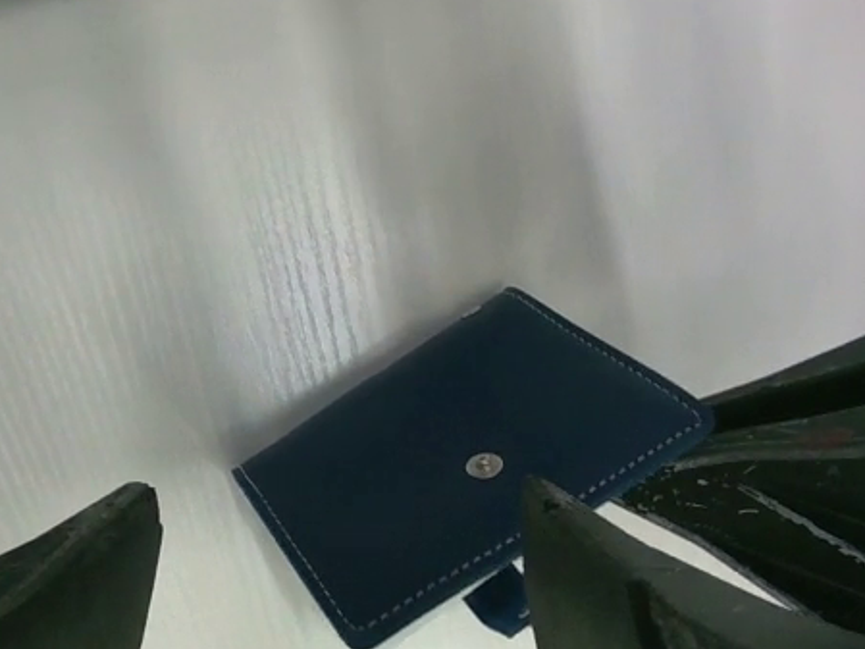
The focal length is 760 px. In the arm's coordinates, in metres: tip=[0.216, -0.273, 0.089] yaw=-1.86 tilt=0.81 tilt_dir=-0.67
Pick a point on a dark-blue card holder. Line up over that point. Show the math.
Dark-blue card holder: pixel (388, 497)
Going straight down, the gripper lands at: (244, 438)
Offset right in the image ≈ 0.025 m
Offset up in the image ≈ -0.009 m
Image right, in the arm's axes = (cos(yaw), sin(yaw)) = (cos(-1.86), sin(-1.86)) = (-0.285, -0.958)
Image up, in the arm's axes = (-sin(yaw), cos(yaw)) = (0.958, -0.285)
Move = offset right · image right + offset up · image up = 0.025 · (-0.285, -0.958) + (-0.009) · (0.958, -0.285) = (-0.016, -0.021) m
New position = tip + move = (0.216, -0.273) + (-0.016, -0.021) = (0.200, -0.294) m
Length of the move = √((-0.016)² + (-0.021)²) = 0.026 m
Lined up before moving (within 0.02 m)? 0.026 ≥ 0.02, so no
